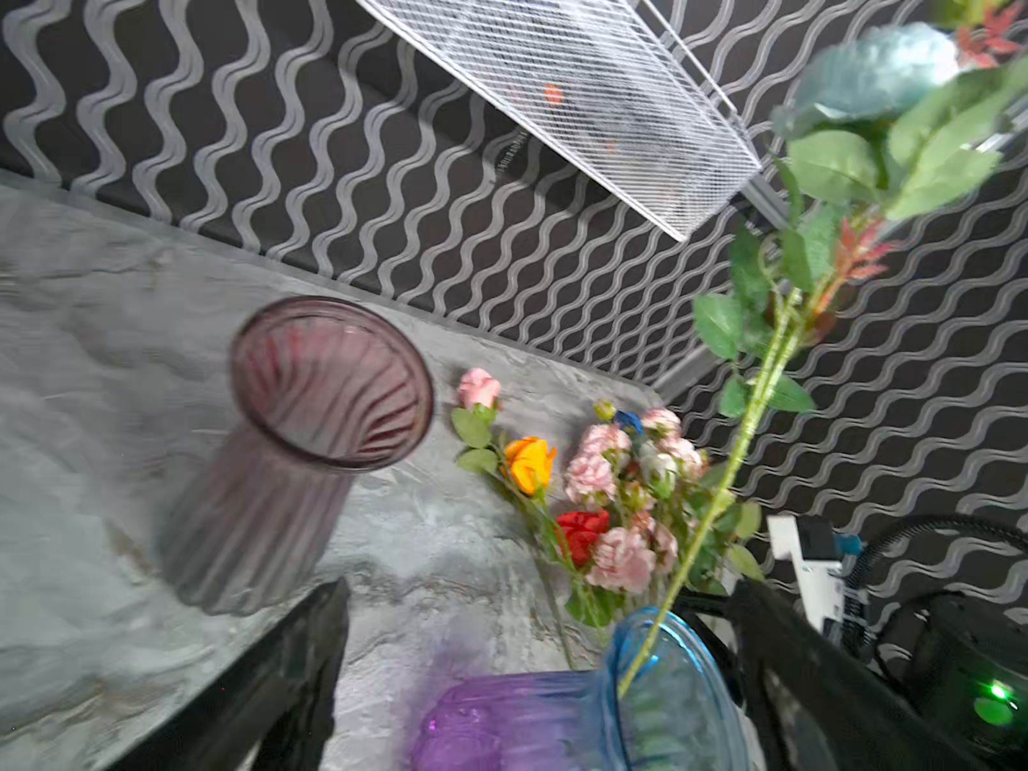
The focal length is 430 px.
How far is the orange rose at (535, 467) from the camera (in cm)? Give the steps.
Actual size ≈ 6.0 cm
Edge pixels: (522, 439), (545, 486)
Apparent size = √((545 − 522)² + (486 − 439)²) = 52 px
Distance from the camera = focal length × actual size / apparent size = 430 × 6.0 / 52 = 49.6 cm
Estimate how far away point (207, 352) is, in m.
0.39
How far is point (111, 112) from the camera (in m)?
0.39
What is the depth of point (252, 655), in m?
0.07
